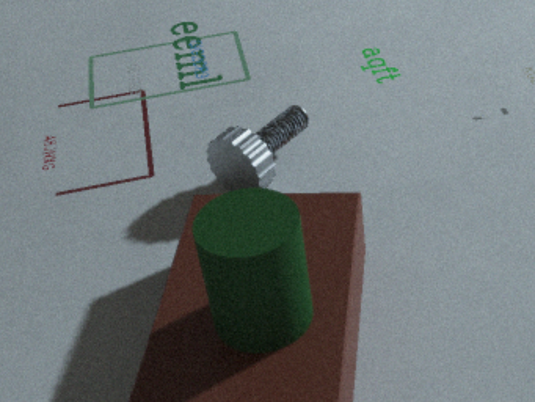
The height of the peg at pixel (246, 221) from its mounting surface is 1.0 inches.
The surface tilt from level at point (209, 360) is 0°.
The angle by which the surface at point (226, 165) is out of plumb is 0°.
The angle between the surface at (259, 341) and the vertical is 0°.
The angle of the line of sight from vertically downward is 52°.
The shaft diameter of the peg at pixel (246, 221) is 0.8 inches.
